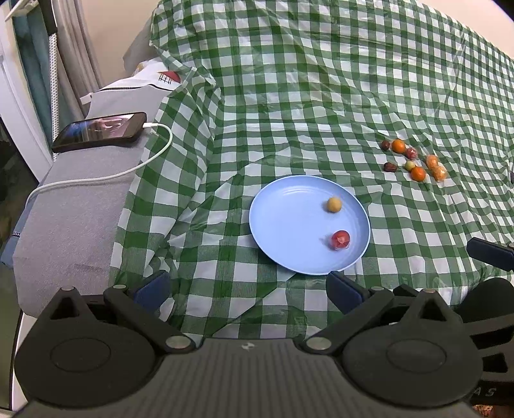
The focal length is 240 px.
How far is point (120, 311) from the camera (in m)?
0.071
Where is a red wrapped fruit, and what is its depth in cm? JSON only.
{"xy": [341, 239], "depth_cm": 33.9}
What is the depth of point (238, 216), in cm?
40.2
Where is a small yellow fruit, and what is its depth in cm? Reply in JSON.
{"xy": [334, 204], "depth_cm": 39.0}
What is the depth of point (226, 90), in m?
0.598
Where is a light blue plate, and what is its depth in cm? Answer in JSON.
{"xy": [283, 218], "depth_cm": 39.4}
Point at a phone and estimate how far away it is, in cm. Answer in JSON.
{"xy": [99, 131], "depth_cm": 29.7}
